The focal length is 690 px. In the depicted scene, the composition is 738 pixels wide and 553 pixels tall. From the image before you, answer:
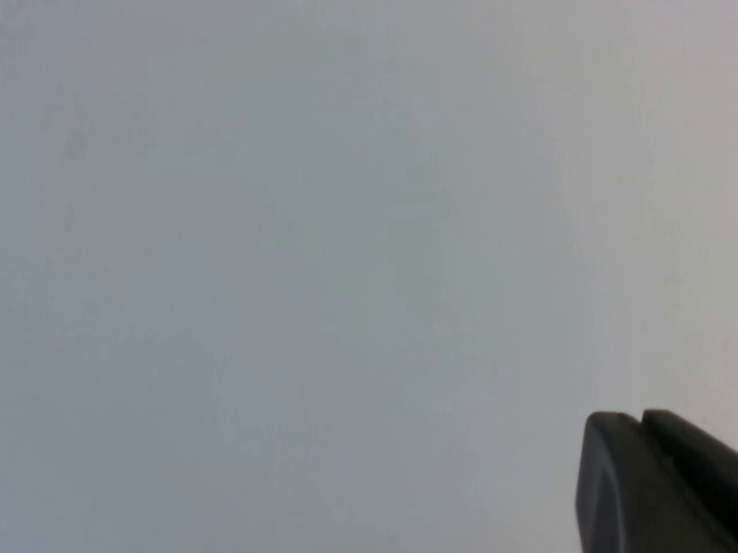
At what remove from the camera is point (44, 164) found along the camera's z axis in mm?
465

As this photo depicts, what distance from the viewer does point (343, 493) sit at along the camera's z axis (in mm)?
517

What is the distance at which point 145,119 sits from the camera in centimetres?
46.5

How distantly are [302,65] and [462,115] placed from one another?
11.4 cm

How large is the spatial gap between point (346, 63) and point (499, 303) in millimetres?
200

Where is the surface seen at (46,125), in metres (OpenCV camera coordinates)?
(-0.214, -0.102, 0.461)

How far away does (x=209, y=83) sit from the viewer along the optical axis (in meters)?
0.463

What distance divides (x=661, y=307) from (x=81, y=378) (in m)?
0.420

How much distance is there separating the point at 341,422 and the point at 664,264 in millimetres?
262

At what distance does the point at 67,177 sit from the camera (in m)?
0.468

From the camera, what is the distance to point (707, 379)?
0.523 metres

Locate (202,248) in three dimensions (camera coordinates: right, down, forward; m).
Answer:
(-0.117, -0.022, 0.482)

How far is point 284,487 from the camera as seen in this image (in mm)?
513

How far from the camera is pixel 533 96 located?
47.8 cm

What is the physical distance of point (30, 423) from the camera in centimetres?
49.3

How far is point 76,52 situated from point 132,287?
0.159 metres

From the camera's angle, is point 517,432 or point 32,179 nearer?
point 32,179

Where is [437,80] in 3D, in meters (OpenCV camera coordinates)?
(0.045, -0.136, 0.472)

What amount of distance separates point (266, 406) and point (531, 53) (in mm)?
309
